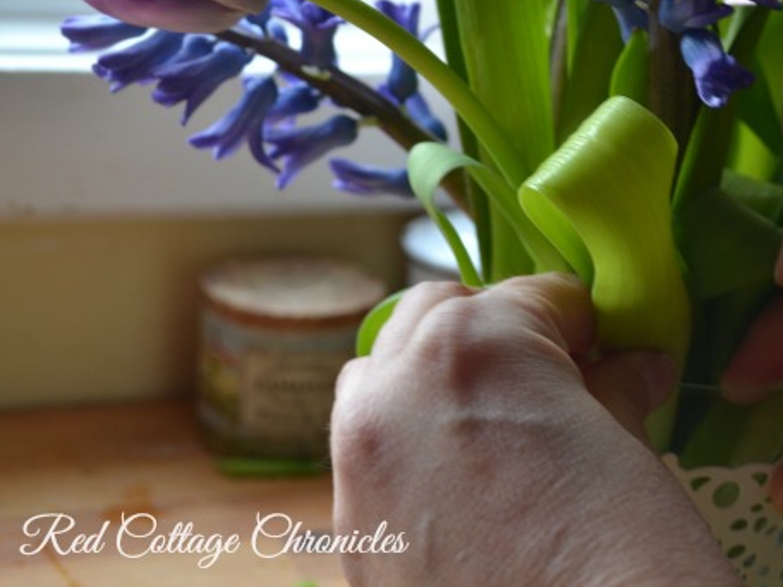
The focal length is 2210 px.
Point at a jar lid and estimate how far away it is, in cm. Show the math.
Position in the image: (292, 287)
Endpoints: (201, 284), (385, 290)
Size in the image = sqrt((385 - 201)^2 + (290 - 284)^2) = 184 px
True size: about 7.2 cm
Distance from the camera = focal length * true size / size in the image = 2210 * 7.2 / 184 = 86.5 cm
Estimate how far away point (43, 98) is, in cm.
82.6
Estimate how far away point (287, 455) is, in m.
0.855
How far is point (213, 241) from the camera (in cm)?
90.3
